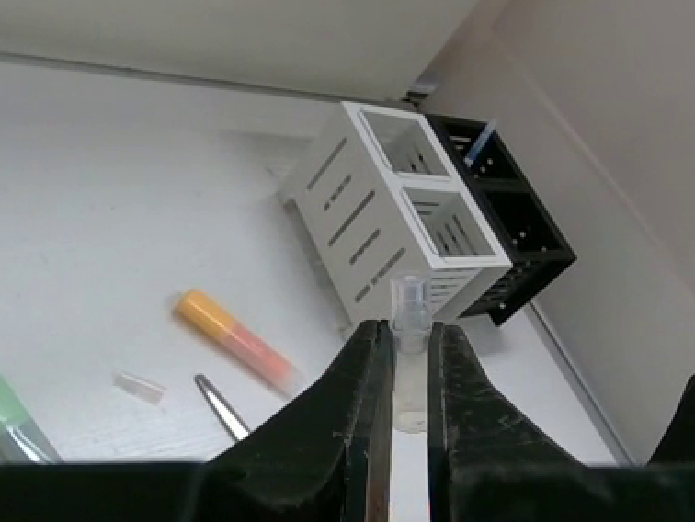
**Give the depth of the green highlighter at (2,414) relative to the camera.
[A] 88.6 cm
[B] 45.9 cm
[C] 171.1 cm
[D] 330.1 cm**
[B]

**Estimate how far from the lens the orange highlighter at (234,340) is.
[A] 38.9 cm
[B] 58.3 cm
[C] 131.2 cm
[D] 87.5 cm**
[B]

**Any idea how far the orange highlighter at (234,340) is from the green highlighter at (2,414)?
[A] 10.9 cm
[B] 17.3 cm
[C] 6.8 cm
[D] 27.6 cm**
[B]

**Let me know whether pixel (179,306) is farther from the camera than 80 cm.
[A] Yes
[B] No**
[B]

